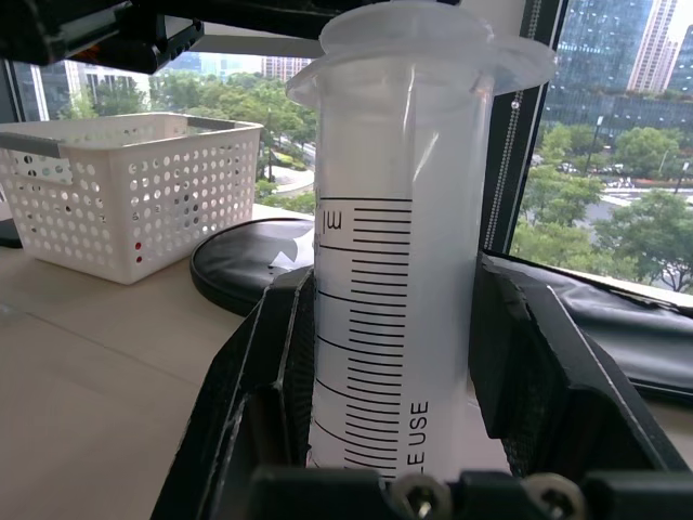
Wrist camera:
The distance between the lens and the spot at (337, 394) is 91 mm.
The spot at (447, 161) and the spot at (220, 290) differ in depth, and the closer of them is the spot at (447, 161).
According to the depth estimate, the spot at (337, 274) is 88 mm from the camera.
